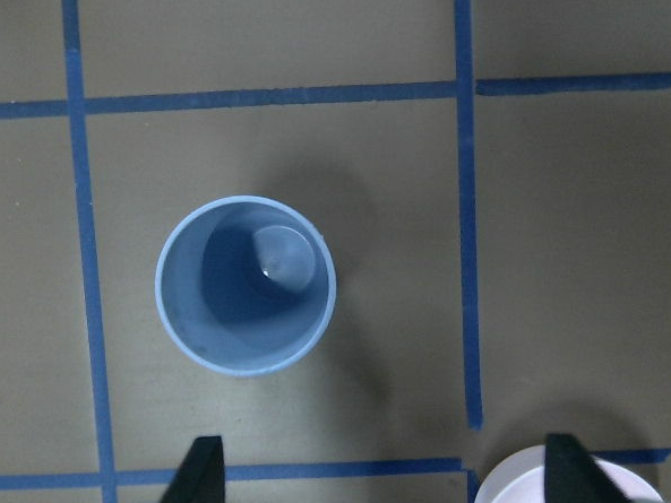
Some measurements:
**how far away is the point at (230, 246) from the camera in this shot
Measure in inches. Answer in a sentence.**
The camera is 12.5 inches from the point at (230, 246).

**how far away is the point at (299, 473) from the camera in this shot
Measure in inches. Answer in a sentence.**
The camera is 13.5 inches from the point at (299, 473).

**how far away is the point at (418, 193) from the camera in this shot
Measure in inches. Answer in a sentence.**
The camera is 12.8 inches from the point at (418, 193).

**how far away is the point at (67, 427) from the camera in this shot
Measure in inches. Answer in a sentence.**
The camera is 13.6 inches from the point at (67, 427).

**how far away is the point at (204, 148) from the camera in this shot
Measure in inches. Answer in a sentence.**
The camera is 12.8 inches from the point at (204, 148).

